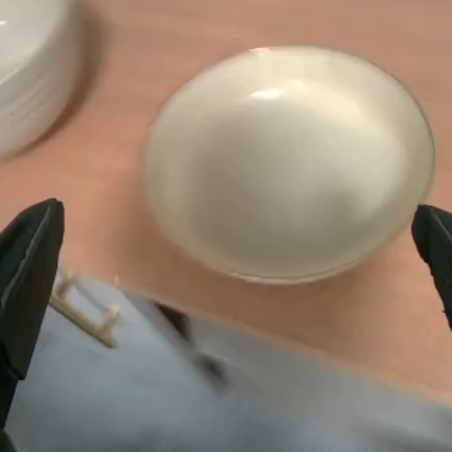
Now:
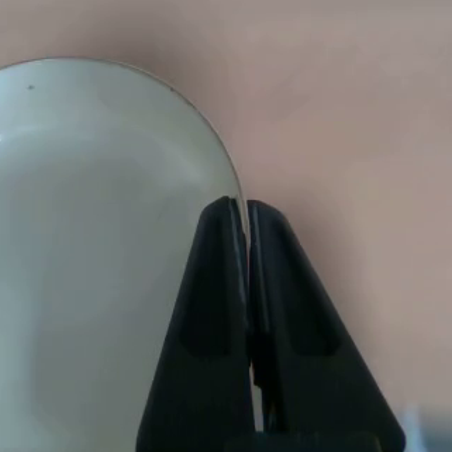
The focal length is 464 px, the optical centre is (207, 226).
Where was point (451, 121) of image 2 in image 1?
out of view
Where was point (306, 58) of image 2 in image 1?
out of view
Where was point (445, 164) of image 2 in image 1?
out of view
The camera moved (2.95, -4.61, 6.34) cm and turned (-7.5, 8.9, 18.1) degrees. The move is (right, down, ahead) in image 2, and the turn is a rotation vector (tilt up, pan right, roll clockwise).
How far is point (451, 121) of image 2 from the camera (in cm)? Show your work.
Match in image 1: out of view, so can't triangulate
Depth by eye ≈ 16.9 cm
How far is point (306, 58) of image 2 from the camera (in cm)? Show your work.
Match in image 1: out of view, so can't triangulate
Depth by eye ≈ 18.8 cm
